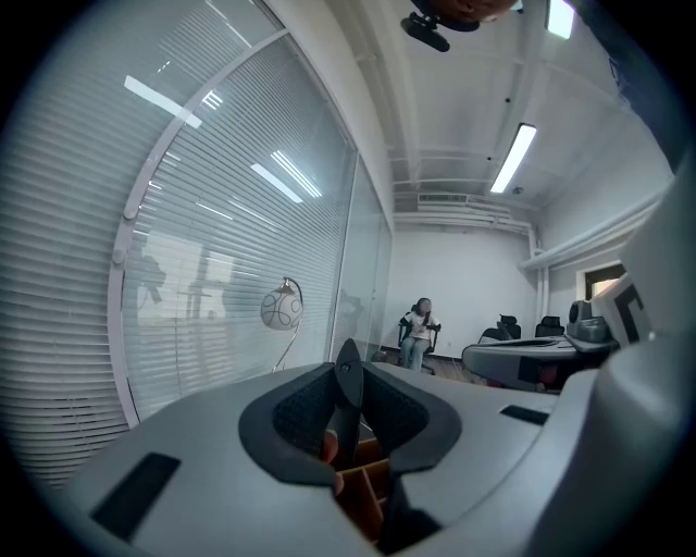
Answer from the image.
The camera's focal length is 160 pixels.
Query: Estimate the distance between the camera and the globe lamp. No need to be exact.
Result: 17 inches.
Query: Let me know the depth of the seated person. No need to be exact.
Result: 89 inches.
